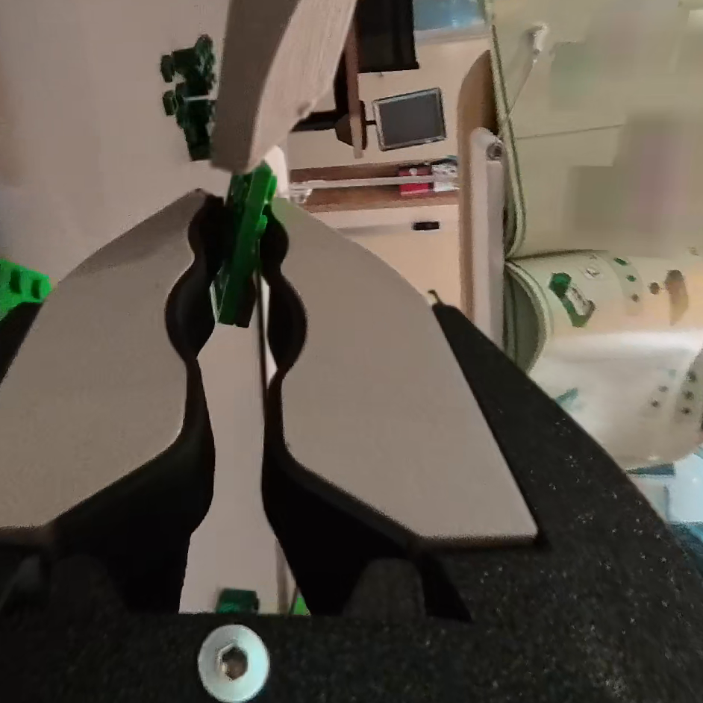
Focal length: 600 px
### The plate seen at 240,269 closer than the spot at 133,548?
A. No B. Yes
A

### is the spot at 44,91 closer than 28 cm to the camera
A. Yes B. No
A

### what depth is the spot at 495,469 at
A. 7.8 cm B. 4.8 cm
A

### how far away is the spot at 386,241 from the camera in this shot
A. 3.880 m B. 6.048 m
A

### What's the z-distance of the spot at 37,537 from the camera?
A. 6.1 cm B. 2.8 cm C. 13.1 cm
A

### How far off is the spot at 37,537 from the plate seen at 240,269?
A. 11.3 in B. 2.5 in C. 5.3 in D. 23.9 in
B

